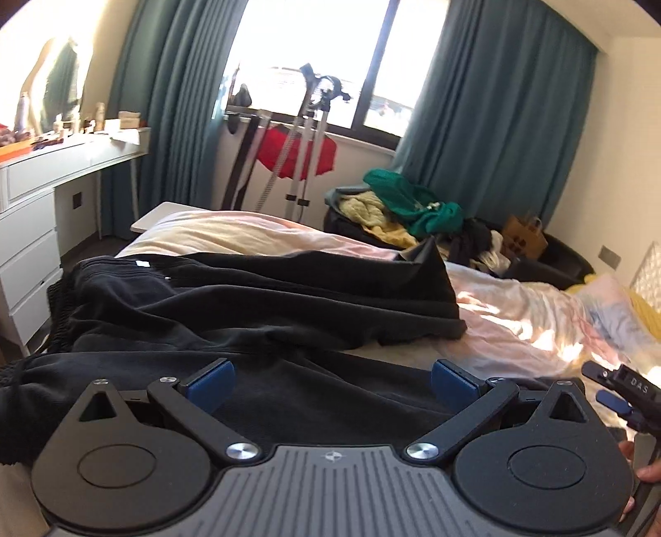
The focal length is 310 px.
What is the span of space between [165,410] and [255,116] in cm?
105.6

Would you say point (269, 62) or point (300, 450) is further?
point (269, 62)

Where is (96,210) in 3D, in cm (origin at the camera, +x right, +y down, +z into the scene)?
(-157.8, -52.4, 155.4)

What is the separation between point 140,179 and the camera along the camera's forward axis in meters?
1.57

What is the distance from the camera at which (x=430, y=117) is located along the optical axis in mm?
1500

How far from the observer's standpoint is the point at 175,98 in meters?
1.38

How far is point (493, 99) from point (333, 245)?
163.2 centimetres

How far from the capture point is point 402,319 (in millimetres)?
484

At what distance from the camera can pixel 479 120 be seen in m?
1.52

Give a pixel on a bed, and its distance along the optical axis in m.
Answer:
(516, 326), 0.678 m

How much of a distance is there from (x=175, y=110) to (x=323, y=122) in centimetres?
103.7

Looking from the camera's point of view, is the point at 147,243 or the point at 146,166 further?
the point at 146,166

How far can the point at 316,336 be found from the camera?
379mm

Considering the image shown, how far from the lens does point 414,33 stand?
4.578ft

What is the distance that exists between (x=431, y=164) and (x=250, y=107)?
45.97 inches

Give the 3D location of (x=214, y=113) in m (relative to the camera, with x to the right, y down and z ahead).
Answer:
(-0.677, -0.995, 1.450)

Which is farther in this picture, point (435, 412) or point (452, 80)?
point (452, 80)

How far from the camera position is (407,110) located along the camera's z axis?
1661 mm
